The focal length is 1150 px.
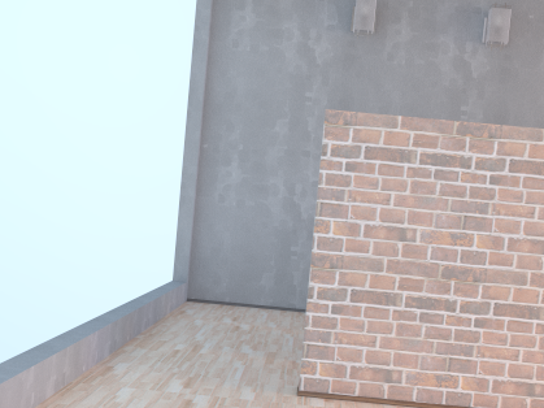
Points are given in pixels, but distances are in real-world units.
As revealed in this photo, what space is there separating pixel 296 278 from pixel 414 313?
369 centimetres

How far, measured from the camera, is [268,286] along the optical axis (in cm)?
789

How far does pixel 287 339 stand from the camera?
239 inches

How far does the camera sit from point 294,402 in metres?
4.08

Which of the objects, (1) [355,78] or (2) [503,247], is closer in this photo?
(2) [503,247]

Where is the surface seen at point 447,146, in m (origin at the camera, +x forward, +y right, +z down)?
(4.22, 0.64, -0.21)

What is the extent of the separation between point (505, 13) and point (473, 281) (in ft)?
12.7

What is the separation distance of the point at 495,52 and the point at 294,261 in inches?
76.7

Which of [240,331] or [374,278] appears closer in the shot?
[374,278]

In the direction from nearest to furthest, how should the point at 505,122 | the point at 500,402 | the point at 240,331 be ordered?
the point at 500,402
the point at 240,331
the point at 505,122

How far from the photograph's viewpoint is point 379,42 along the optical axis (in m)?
7.88

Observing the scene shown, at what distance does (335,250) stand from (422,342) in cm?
47

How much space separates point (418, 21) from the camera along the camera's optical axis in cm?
788

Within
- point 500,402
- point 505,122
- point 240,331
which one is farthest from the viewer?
point 505,122

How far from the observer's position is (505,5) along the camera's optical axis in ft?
25.2

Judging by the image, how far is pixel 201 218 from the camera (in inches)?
311

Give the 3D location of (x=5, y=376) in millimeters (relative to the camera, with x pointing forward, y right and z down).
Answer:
(3231, -755, 487)

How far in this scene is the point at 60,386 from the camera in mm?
3889

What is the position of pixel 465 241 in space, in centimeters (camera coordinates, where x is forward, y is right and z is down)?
(422, 71, 14)

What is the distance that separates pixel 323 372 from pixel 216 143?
12.7 feet

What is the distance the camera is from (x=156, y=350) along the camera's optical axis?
16.9ft

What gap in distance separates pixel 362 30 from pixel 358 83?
350mm

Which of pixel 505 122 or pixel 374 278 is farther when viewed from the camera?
pixel 505 122
